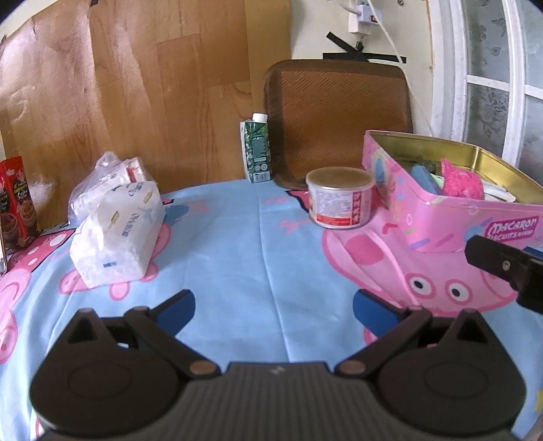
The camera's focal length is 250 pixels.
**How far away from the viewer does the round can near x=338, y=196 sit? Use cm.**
27.0 cm

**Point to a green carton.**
x=257, y=150

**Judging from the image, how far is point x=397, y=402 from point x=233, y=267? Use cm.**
21.8 cm

